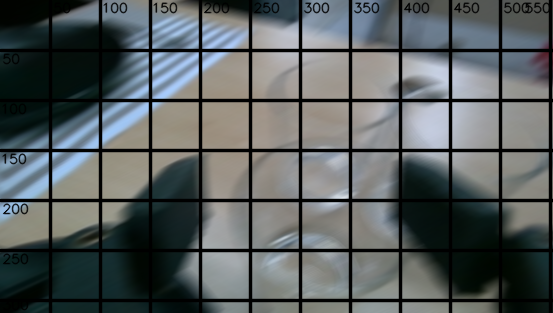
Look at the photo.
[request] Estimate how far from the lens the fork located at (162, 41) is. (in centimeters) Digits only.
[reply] 39.6
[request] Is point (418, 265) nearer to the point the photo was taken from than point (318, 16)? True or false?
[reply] True.
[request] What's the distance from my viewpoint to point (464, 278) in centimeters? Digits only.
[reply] 6.6
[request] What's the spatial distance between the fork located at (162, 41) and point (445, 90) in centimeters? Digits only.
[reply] 36.6
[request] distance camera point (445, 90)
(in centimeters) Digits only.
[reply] 17.4
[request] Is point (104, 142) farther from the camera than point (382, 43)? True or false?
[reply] False.
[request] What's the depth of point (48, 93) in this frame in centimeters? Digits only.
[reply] 30.0
